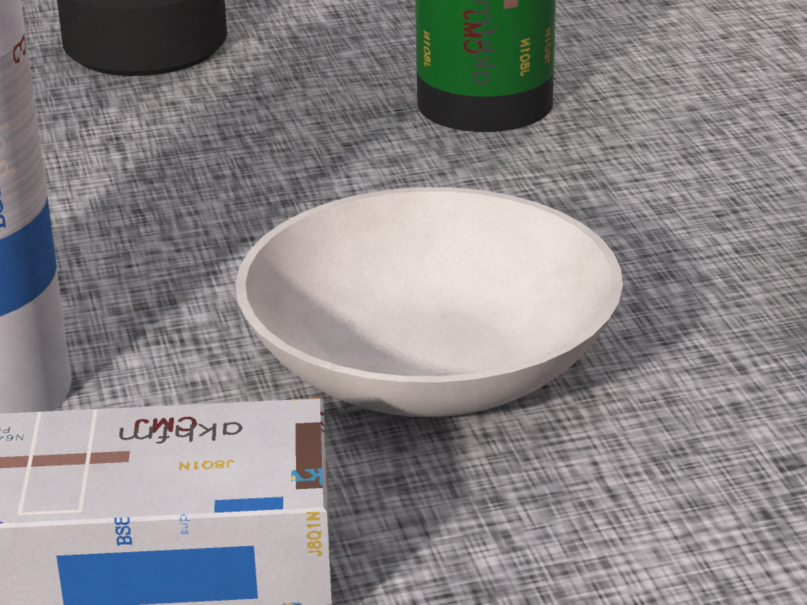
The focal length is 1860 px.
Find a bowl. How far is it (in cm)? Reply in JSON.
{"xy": [429, 297], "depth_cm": 59.8}
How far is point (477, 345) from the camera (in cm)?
57.4
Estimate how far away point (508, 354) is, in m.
0.57
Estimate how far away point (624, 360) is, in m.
0.57
